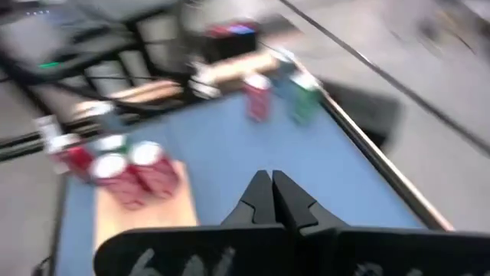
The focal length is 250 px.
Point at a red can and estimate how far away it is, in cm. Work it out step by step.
Location: (257, 85)
Edge pixels: (257, 73), (257, 120)
Apparent span = 120 - 73 = 47 px
Actual span: about 13.0 cm
Distance from the camera = focal length * actual span / apparent span = 250 * 13.0 / 47 = 69.1 cm
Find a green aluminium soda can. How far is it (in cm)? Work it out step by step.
Location: (305, 95)
Edge pixels: (303, 123), (306, 74)
Apparent span = sqrt((306 - 303)^2 + (123 - 74)^2) = 49 px
Actual span: about 13.4 cm
Distance from the camera = focal length * actual span / apparent span = 250 * 13.4 / 49 = 68.4 cm
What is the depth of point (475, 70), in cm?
209.8
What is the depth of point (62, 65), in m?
0.848
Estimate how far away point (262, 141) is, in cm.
66.7
